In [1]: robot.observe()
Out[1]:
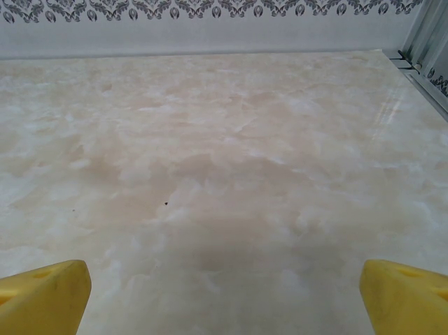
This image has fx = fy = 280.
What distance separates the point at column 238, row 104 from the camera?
30.5 cm from the camera.
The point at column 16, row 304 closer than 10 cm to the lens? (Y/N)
Y
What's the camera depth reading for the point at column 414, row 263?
Maybe 17.9 cm.
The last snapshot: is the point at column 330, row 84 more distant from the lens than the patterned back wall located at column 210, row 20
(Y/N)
N
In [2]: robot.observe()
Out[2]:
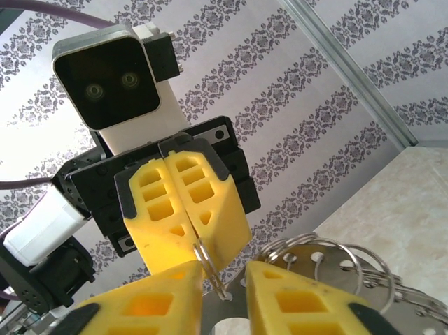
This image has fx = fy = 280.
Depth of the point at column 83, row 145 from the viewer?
74.8 cm, roughly.
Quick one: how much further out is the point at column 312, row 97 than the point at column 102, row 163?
Looks like 60.5 cm.
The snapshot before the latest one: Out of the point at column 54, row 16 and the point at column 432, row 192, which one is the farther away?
The point at column 54, row 16, I'd say.
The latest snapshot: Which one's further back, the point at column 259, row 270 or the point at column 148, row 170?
The point at column 148, row 170 lies farther out.
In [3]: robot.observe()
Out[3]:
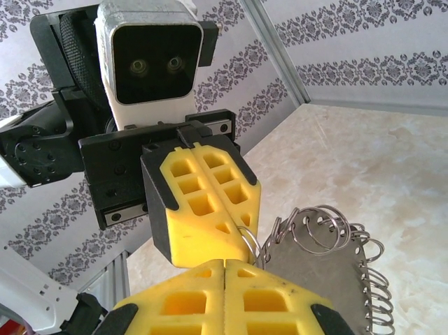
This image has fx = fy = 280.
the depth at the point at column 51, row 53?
20.1 cm or so.
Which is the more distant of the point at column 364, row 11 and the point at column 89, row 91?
It's the point at column 364, row 11.
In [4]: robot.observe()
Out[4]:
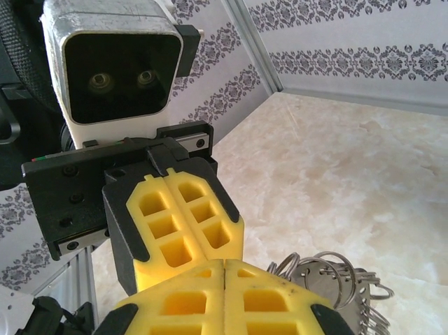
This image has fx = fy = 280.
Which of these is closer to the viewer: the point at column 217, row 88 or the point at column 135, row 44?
The point at column 135, row 44, it seems.
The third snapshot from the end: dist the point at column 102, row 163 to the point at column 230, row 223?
Somewhere around 8.5 cm.
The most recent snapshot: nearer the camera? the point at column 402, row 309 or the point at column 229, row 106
That's the point at column 402, row 309.
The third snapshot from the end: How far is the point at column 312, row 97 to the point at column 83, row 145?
I get 64.3 cm.
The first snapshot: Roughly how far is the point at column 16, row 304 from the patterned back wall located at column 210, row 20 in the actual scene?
It comes to 42.1 cm.
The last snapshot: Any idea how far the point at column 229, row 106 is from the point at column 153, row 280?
roughly 78.3 cm
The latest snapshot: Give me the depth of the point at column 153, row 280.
It's roughly 9.7 cm from the lens.
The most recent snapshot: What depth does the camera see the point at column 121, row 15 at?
Approximately 9.1 cm.
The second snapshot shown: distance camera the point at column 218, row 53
73.7 cm.
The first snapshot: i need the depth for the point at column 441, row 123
The depth is 27.8 cm.
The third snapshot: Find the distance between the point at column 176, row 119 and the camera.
The camera is 17.3 cm from the point at column 176, row 119.
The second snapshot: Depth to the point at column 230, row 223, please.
I'd estimate 11.6 cm.
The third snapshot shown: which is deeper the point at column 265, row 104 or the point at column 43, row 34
Looks like the point at column 265, row 104.
